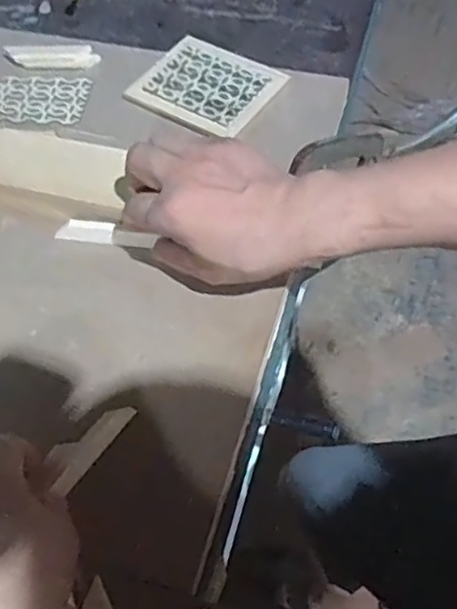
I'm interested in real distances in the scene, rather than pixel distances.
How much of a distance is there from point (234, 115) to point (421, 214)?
0.255 metres

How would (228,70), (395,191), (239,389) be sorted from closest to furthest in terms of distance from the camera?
(395,191), (239,389), (228,70)

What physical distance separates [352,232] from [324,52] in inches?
13.04

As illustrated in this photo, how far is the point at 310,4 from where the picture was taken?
705mm

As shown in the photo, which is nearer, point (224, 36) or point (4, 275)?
point (4, 275)

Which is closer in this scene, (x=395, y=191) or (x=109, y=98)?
(x=395, y=191)

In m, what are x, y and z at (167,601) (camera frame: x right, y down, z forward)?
(-0.036, 0.177, 0.379)

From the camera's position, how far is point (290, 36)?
2.214ft

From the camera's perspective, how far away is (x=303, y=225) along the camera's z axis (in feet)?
1.345

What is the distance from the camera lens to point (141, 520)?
407 millimetres

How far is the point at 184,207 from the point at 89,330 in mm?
125

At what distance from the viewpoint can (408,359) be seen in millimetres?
1357

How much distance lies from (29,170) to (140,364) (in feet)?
0.649

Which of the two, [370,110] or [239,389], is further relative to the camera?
[370,110]

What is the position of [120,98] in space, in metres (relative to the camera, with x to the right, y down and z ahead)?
(-0.100, -0.192, 0.621)

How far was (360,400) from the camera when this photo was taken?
130.9 cm

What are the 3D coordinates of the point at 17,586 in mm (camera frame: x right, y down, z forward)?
(-91, 123, 280)

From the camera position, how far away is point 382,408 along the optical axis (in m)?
1.299

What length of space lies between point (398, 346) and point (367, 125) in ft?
2.165

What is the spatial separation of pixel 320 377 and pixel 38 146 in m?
0.897

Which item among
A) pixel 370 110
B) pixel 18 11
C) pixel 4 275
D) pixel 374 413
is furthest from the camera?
pixel 370 110

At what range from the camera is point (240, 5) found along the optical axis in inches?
27.96

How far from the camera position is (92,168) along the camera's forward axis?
0.533m
